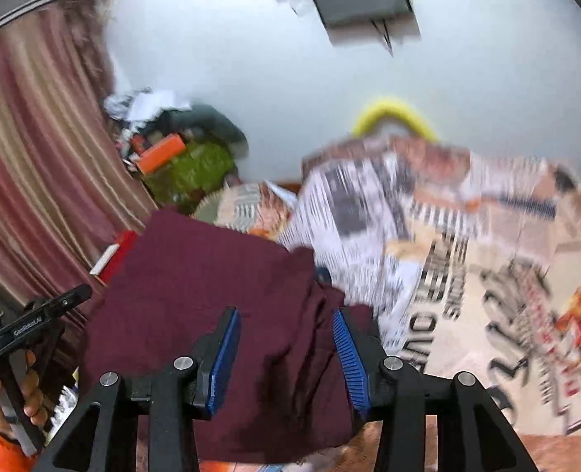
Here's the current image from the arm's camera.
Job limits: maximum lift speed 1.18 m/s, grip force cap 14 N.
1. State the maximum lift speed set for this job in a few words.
1.18 m/s
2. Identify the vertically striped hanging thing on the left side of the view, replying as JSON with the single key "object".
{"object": "curtain"}
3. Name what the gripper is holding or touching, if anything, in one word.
cloth
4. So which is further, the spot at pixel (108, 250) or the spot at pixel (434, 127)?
The spot at pixel (434, 127)
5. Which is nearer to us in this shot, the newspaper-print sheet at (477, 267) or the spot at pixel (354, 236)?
The newspaper-print sheet at (477, 267)
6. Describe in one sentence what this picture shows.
A robot gripper with dark, blue-edged fingers is at a crumpled maroon cloth on a bed with a patterned, lettered sheet, with a pale wall and striped curtain behind.
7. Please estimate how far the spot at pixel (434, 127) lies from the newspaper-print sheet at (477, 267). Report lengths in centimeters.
Around 104.0 centimetres
